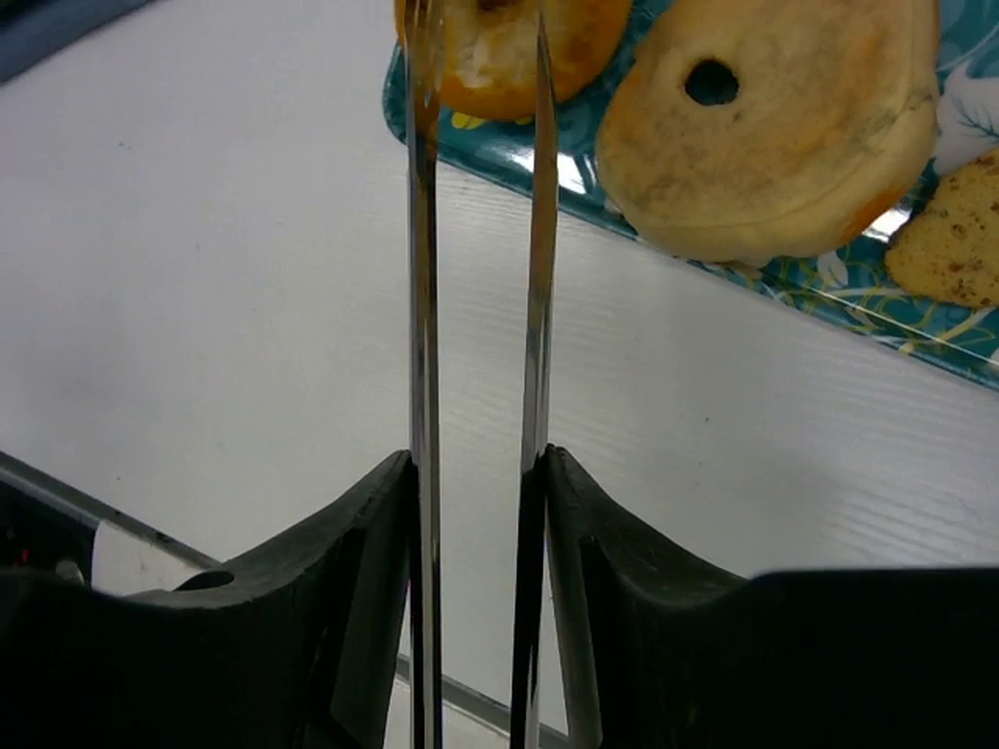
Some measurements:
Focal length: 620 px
Prompt: Nudging the blue placemat at (845,287) so it sits further from the image's vertical centre line means moving it which way, right or left?
Response: right

Prompt: Right or left: which direction should I push the bagel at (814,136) to close its gap with the photo's centre line?
Response: left

Prompt: Scanning the image from right to left, would you reach the bagel before or after the gripper?
Response: before

